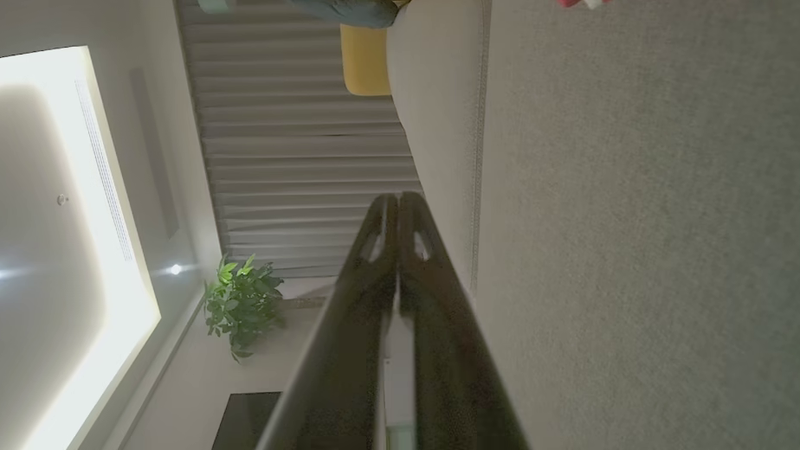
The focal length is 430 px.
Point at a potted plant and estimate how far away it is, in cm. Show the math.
Location: (241, 297)
Endpoints: (209, 330), (272, 276)
Span in the image = sqrt((272 - 209)**2 + (330 - 276)**2) = 83 px
True span ~ 67.9 cm
Depth = focal length * true span / span in the image = 430 * 67.9 / 83 = 351.8 cm
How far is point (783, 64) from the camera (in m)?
0.116
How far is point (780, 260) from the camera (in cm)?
12.1
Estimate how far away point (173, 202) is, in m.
3.918
